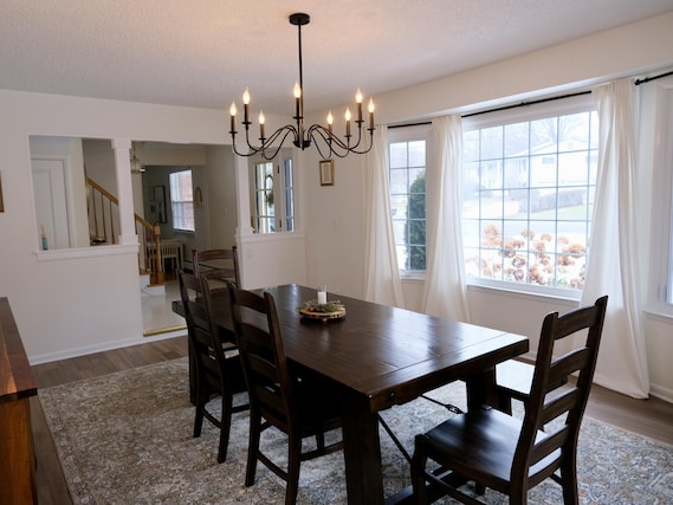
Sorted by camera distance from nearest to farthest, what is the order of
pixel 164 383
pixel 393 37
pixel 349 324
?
1. pixel 349 324
2. pixel 393 37
3. pixel 164 383

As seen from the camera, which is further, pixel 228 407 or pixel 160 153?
pixel 160 153

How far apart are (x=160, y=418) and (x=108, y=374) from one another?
1087 mm

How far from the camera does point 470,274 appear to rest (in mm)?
4605

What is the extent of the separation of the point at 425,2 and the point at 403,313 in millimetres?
1696

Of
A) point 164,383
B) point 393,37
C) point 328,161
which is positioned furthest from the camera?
point 328,161

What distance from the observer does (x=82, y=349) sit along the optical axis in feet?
14.6

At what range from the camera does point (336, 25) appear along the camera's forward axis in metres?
2.82

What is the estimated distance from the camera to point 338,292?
5.57 meters

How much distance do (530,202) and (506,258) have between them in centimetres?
54

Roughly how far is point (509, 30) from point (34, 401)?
413 cm

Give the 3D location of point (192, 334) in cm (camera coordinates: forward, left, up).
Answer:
(287, 87, -49)

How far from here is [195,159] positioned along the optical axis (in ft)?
28.1

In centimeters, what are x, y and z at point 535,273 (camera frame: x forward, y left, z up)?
(410, -167, -18)

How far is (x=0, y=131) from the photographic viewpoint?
13.0 ft

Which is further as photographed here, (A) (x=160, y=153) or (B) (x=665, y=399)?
(A) (x=160, y=153)

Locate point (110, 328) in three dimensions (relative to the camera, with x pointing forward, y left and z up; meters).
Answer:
(4.63, 2.21, -0.74)

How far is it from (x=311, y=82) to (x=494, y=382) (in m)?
2.91

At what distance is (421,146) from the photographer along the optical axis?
4.76m

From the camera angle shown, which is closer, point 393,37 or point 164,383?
point 393,37

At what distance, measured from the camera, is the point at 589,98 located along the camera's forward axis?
3.57m

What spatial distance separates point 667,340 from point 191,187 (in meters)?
8.11

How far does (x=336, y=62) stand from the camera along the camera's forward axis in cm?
356
